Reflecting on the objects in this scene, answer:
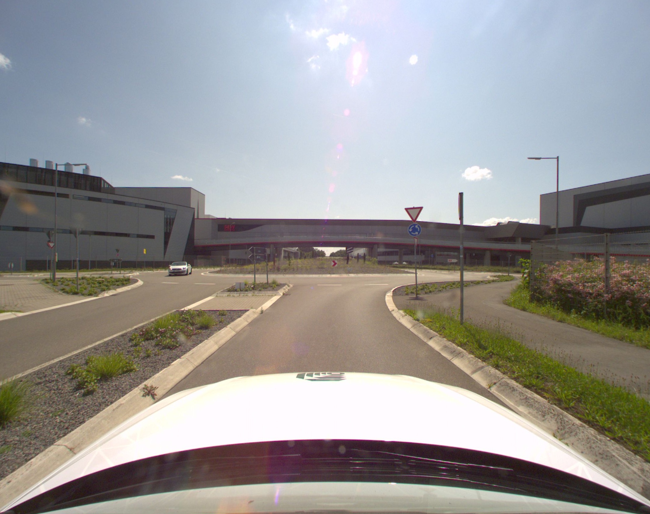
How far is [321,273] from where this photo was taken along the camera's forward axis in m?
25.8

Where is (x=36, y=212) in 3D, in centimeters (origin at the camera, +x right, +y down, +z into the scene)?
(-4776, -730, 4747)

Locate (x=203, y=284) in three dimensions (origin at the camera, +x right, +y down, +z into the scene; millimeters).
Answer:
(-7679, 1682, 18335)

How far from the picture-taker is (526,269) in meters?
10.3

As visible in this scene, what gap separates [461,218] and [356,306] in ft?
14.5

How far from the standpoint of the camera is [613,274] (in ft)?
23.7

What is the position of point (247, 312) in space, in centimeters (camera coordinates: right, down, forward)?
(-212, 148, 793)

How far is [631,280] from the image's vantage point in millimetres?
7312

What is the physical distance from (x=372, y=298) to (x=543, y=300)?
5.36 m

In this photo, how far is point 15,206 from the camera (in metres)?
46.1

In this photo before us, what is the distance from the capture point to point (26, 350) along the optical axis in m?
5.07

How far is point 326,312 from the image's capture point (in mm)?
8655

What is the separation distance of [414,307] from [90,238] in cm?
6300

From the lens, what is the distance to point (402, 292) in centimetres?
1351

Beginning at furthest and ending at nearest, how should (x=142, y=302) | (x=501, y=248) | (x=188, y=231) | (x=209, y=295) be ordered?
(x=188, y=231), (x=501, y=248), (x=209, y=295), (x=142, y=302)

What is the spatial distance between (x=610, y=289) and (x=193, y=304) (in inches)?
469

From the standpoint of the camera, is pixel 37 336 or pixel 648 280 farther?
pixel 648 280

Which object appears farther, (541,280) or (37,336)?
(541,280)

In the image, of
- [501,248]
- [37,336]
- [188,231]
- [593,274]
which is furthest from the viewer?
[188,231]

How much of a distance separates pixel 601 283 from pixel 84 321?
42.8ft

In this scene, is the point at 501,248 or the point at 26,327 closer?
the point at 26,327

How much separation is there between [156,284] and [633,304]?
70.5ft

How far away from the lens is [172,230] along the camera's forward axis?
63.9m
